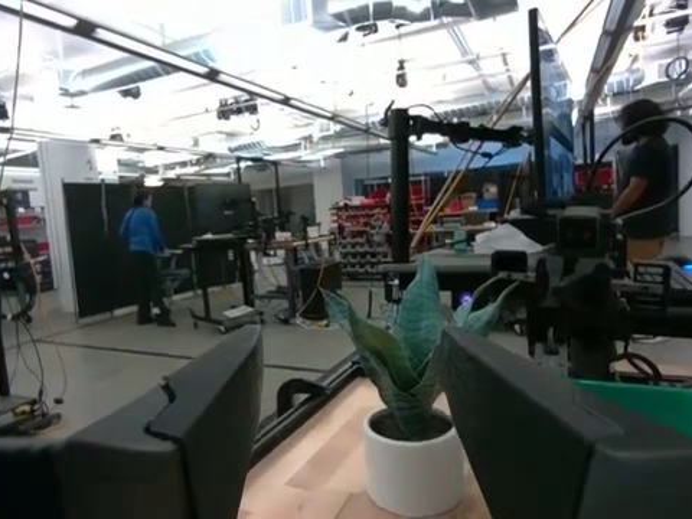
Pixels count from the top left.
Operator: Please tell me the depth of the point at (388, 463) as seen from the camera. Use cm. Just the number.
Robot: 45.5
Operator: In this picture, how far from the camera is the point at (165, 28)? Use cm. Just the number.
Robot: 377.4
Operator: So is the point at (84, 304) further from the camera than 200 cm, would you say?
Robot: Yes
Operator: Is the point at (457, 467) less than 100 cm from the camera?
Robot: Yes
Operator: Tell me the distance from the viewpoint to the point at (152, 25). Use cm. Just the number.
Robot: 375.2
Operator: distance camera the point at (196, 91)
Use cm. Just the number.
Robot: 518.1
